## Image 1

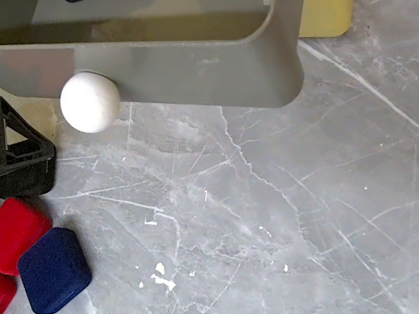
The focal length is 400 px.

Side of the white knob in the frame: left.
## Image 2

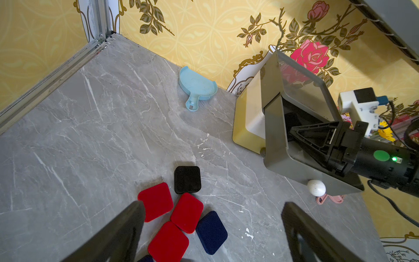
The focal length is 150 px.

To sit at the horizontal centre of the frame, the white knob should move left.
